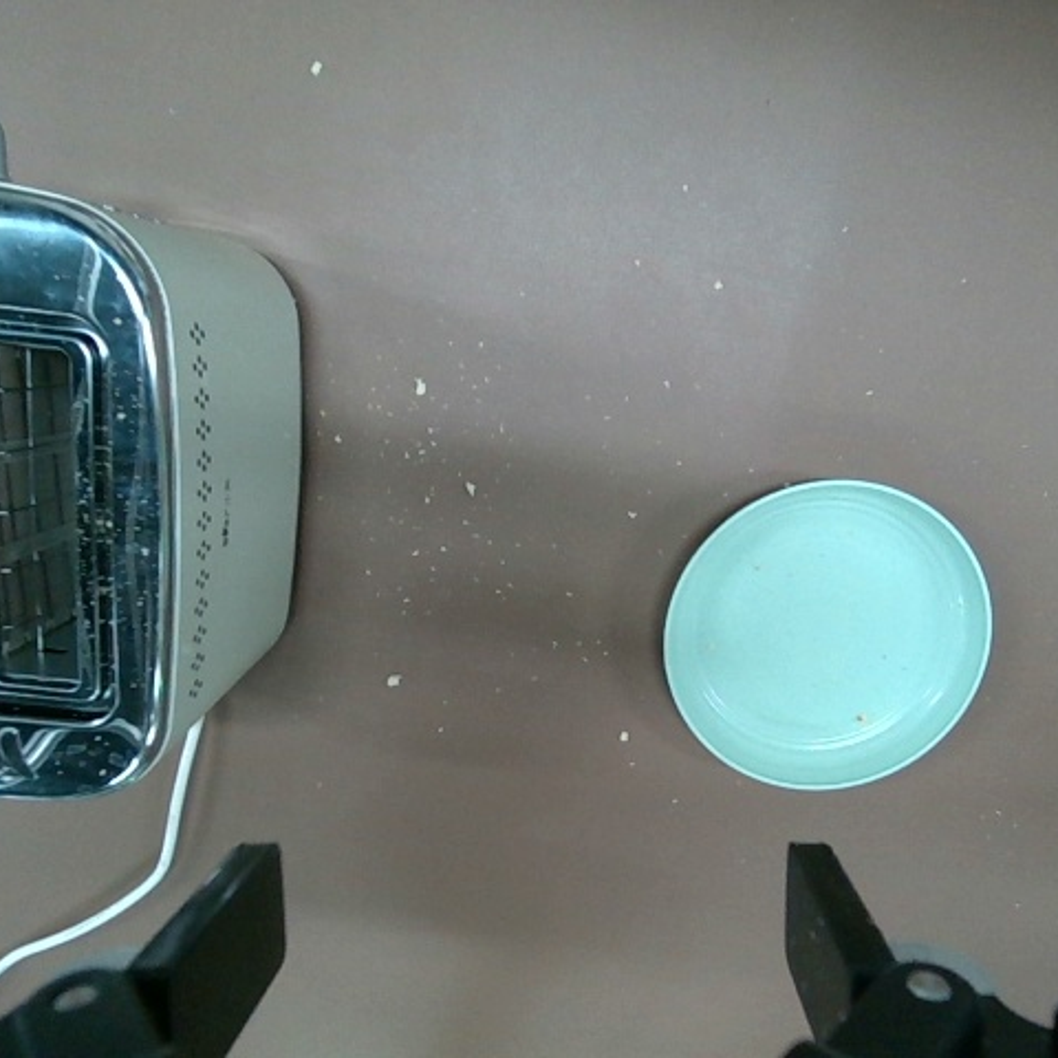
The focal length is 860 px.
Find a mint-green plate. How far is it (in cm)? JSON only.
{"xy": [827, 638], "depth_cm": 53.1}
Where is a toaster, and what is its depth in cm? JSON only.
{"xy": [106, 353], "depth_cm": 31.3}
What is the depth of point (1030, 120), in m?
0.47
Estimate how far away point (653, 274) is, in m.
0.48
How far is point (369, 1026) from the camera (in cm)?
60.4
